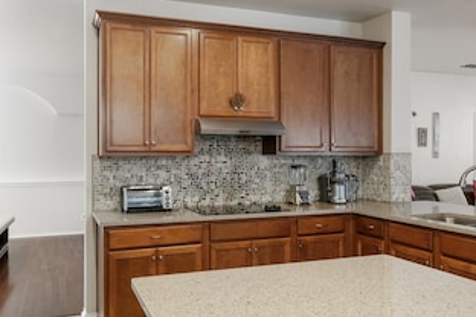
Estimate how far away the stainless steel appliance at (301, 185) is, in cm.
419.1
